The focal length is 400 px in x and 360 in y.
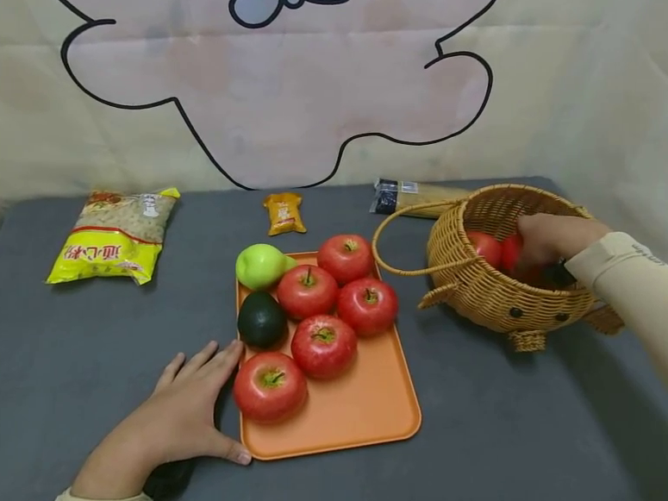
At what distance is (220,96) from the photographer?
602 millimetres

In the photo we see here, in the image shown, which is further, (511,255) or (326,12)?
(511,255)

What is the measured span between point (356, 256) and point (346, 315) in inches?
3.78

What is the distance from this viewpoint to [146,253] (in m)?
0.592

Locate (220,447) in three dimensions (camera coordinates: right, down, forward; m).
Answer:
(-0.123, 0.235, 0.439)

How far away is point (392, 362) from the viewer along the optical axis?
543mm

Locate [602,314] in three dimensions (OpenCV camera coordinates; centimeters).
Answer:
(35.2, 9.2, 53.5)

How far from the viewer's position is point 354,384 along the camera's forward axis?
0.521 meters

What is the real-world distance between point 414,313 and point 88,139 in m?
0.584

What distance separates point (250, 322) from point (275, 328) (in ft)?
0.115

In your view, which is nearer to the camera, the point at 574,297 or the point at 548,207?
the point at 574,297

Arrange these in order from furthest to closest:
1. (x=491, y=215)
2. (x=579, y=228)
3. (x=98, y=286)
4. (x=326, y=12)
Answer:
(x=491, y=215)
(x=98, y=286)
(x=326, y=12)
(x=579, y=228)

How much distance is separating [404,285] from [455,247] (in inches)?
5.29

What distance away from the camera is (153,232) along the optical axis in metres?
0.625

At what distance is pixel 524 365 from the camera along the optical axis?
568 mm

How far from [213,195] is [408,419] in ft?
1.657

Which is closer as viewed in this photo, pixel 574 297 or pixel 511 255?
pixel 574 297

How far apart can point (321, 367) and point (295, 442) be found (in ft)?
0.313

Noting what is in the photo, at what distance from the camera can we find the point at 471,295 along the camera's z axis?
1.723ft

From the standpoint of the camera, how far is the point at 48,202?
707 mm

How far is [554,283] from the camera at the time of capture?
0.524 metres

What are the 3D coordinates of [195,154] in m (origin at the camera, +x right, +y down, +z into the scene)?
(-0.235, -0.180, 0.666)

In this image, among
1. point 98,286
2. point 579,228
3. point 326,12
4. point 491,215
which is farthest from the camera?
point 491,215
